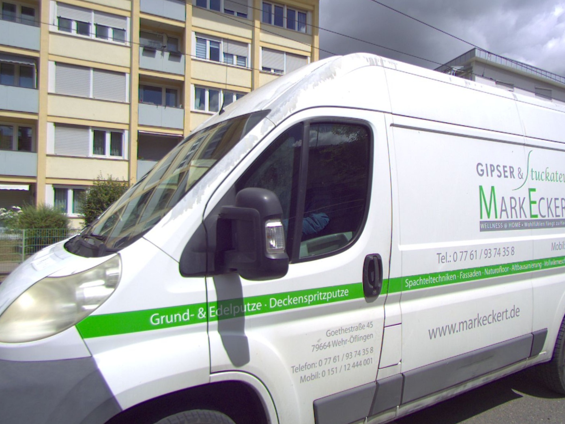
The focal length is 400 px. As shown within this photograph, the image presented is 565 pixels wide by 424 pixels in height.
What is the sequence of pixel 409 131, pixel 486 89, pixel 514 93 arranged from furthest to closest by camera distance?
pixel 514 93, pixel 486 89, pixel 409 131

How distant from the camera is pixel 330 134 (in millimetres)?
2703

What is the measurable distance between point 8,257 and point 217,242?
12.5 metres

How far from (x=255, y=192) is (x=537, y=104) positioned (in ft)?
8.40

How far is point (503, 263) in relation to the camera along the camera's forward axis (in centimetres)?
283

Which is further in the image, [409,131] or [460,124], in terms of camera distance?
[460,124]

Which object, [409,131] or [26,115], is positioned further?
[26,115]

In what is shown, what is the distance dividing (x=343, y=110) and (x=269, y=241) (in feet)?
3.94

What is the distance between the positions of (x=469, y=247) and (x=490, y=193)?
447 millimetres

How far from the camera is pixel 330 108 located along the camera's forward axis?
3243mm

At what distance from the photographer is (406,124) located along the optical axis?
241cm

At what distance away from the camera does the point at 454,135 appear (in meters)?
2.62

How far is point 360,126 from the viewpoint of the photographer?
2.41m

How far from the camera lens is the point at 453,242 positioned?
99.0 inches

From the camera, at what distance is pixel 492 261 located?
2748mm

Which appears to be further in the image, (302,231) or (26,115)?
(26,115)

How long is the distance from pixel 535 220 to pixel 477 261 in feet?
2.65

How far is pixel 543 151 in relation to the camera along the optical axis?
3219 mm

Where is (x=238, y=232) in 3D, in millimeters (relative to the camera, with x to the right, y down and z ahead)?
(-271, 125, 2500)

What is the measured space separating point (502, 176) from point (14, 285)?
9.79m

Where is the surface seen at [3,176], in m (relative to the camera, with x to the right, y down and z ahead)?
(-11.68, -1.44, 16.66)

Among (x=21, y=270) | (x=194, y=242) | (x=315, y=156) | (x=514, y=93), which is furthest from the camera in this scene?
(x=21, y=270)

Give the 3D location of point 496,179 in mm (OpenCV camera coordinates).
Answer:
(1515, -220, 2821)
